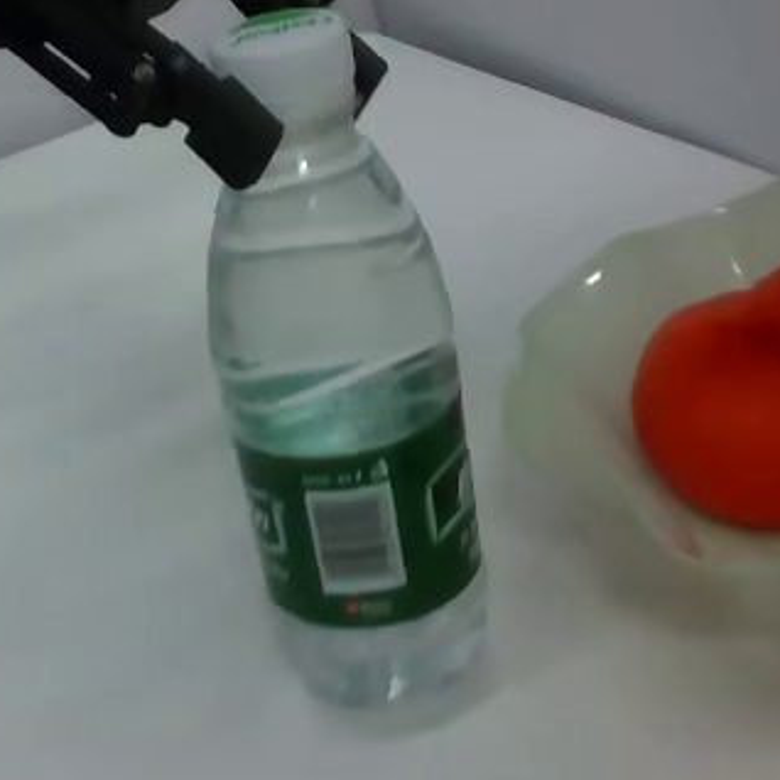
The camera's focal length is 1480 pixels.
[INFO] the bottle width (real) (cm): 5.9
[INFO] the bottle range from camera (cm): 35.2
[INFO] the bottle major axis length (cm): 18.6
